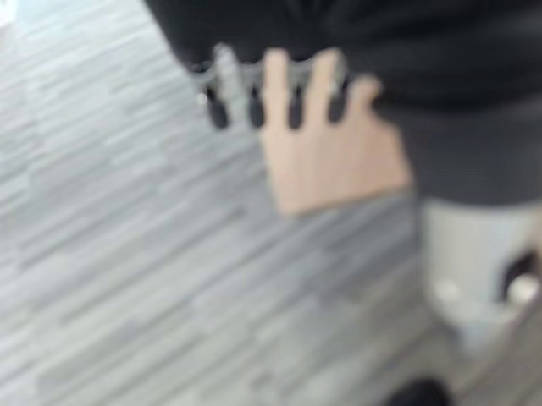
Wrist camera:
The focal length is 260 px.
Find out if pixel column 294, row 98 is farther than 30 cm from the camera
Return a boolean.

False

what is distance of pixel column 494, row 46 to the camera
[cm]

8.6 cm.

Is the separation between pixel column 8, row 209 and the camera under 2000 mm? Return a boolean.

True

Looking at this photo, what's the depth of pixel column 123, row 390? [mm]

448 mm.

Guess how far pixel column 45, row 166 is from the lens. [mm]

802 mm.

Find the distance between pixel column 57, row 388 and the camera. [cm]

46.4 cm.

